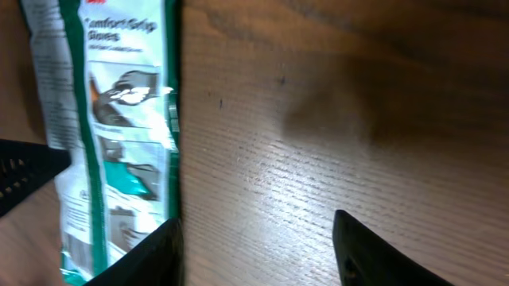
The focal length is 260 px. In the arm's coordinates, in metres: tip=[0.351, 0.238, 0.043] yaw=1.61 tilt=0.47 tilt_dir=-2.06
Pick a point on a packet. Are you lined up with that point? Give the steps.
Packet: pixel (103, 143)
Where the gripper would land: (291, 188)
Gap right in the image ~ -0.142 m
Gap up in the image ~ 0.014 m
Image right, in the arm's axes = (cos(yaw), sin(yaw)) = (cos(1.61), sin(1.61)) = (-0.039, 0.999)
Image up, in the arm's axes = (-sin(yaw), cos(yaw)) = (-0.999, -0.039)
Move = gap right * image right + gap up * image up = -0.142 * (-0.039, 0.999) + 0.014 * (-0.999, -0.039) = (-0.008, -0.142) m
Target = tip + move = (0.351, 0.238) + (-0.008, -0.142) = (0.343, 0.096) m
Distance to move = sqrt((-0.008)**2 + (-0.142)**2) = 0.142 m
Lined up (within 0.02 m)? 0.142 >= 0.02, so no
